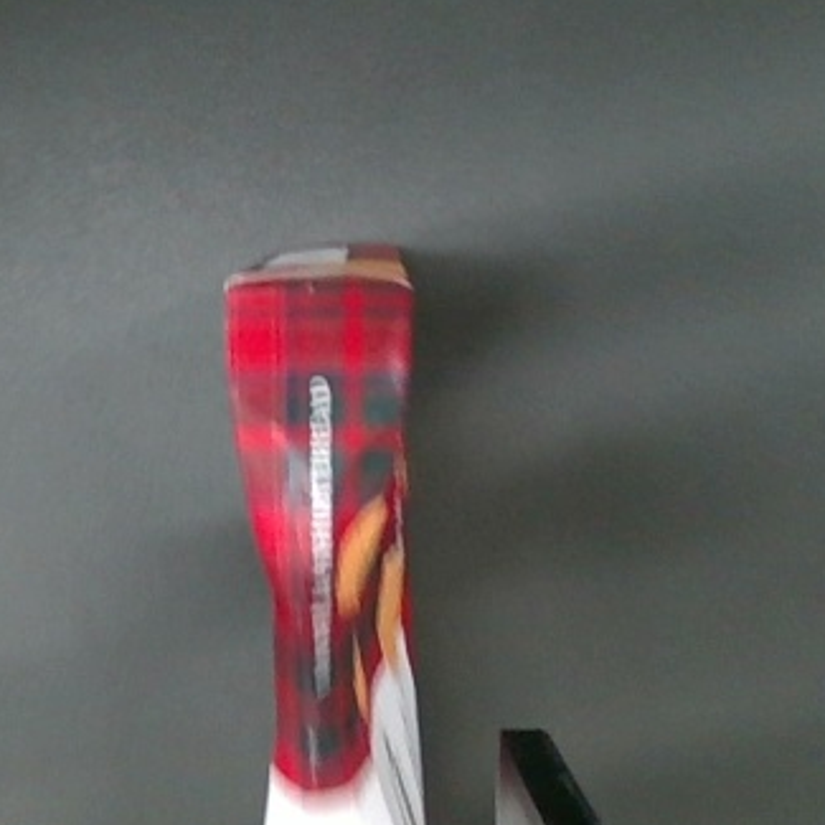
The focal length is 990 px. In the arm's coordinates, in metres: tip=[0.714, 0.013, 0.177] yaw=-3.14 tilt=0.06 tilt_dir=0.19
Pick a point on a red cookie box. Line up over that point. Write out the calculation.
Red cookie box: pixel (336, 562)
Spot straight below the gripper: (266, 493)
Gap right in the image ~ 0.022 m
Gap up in the image ~ 0.011 m, after correcting for the viewing angle (in raw pixels, the point is below the landing spot)
Image right, in the arm's axes = (cos(yaw), sin(yaw)) = (cos(-3.14), sin(-3.14)) = (-1.000, -0.002)
Image up, in the arm's axes = (-sin(yaw), cos(yaw)) = (0.002, -1.000)
Move = gap right * image right + gap up * image up = 0.022 * (-1.000, -0.002) + 0.011 * (0.002, -1.000) = (-0.022, -0.011) m
New position = tip + move = (0.714, 0.013) + (-0.022, -0.011) = (0.692, 0.002) m
Length of the move = sqrt((-0.022)**2 + (-0.011)**2) = 0.025 m
Lined up to begin with (within 0.02 m)? 0.025 >= 0.02, so no
